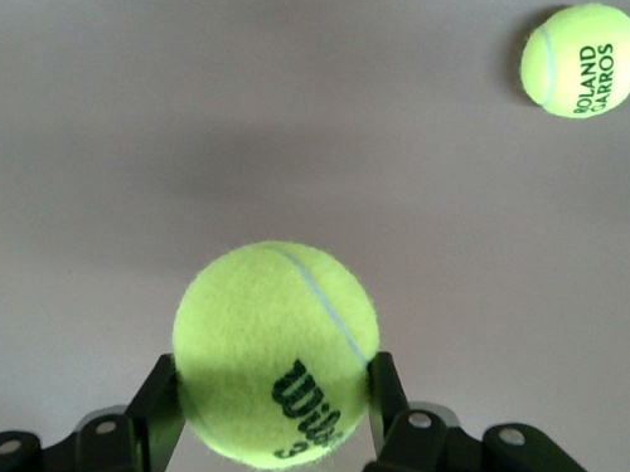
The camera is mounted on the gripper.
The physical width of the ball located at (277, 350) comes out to 6 cm.
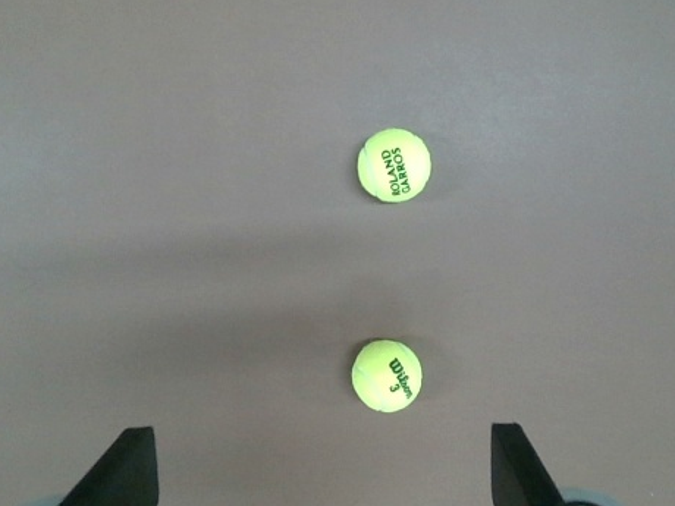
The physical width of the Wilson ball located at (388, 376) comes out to 7 cm.
